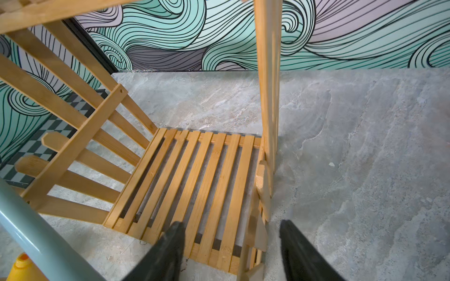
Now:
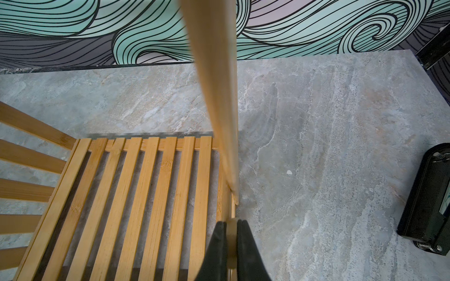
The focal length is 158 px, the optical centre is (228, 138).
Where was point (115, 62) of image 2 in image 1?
[201, 68]
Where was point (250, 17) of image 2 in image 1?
[313, 34]
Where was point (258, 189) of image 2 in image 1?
[298, 171]
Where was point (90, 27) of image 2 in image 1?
[192, 43]
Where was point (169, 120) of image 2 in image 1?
[232, 109]
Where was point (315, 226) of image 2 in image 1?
[352, 216]
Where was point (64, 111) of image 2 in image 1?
[166, 96]
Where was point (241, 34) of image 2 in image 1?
[303, 48]
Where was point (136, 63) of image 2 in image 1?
[215, 70]
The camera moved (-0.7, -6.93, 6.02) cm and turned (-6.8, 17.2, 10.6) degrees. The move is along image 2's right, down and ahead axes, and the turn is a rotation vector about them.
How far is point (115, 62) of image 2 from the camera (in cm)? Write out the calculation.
Same point in image 1: (201, 68)
Lens distortion: small, but non-square pixels can throw off triangulation
Depth ≈ 38.7 cm
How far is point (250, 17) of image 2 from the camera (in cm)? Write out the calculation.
Same point in image 1: (313, 34)
Lens distortion: small, but non-square pixels can throw off triangulation
Depth ≈ 31.9 cm
